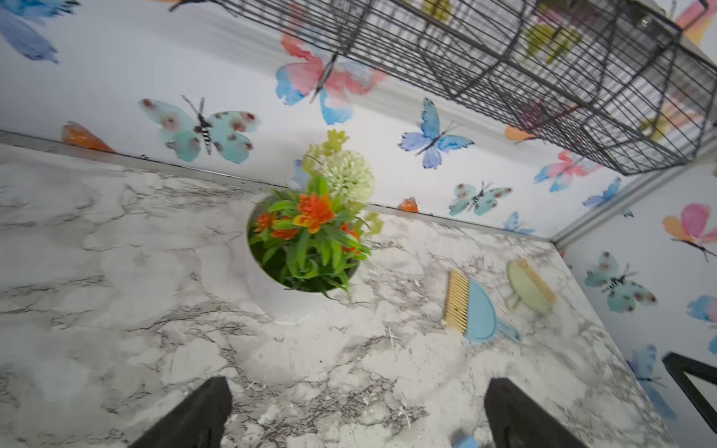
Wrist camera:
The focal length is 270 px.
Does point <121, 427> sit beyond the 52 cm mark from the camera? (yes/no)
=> No.
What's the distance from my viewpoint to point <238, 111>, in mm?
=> Roughly 393 mm.
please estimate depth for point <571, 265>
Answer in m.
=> It's roughly 0.763 m from the lens.
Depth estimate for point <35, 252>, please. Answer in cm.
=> The depth is 28.2 cm.
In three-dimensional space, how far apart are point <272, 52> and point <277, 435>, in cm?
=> Close to 41.3 cm.
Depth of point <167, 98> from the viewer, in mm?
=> Around 368 mm.
